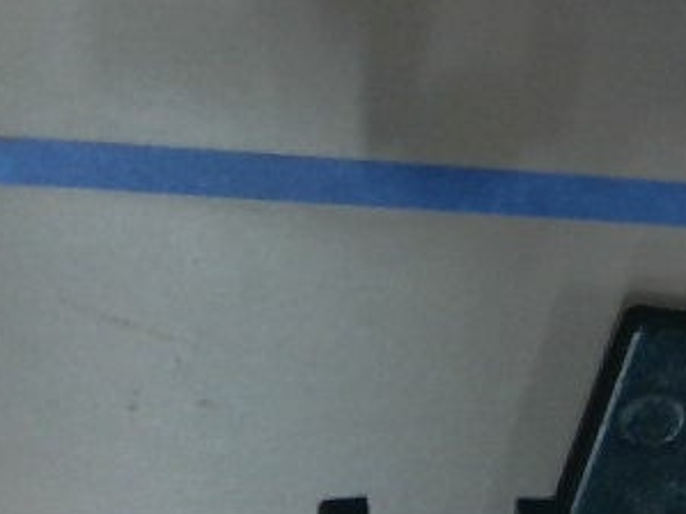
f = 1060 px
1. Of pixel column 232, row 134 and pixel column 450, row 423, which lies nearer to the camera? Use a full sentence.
Pixel column 232, row 134 and pixel column 450, row 423 differ in depth, and the closer of them is pixel column 232, row 134.
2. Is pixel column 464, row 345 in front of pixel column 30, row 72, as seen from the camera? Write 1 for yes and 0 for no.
0
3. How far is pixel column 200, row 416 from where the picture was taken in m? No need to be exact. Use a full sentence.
From the lens, pixel column 200, row 416 is about 0.23 m away.
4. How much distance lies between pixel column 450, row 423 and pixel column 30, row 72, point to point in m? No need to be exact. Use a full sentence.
The direct distance between pixel column 450, row 423 and pixel column 30, row 72 works out to 0.11 m.
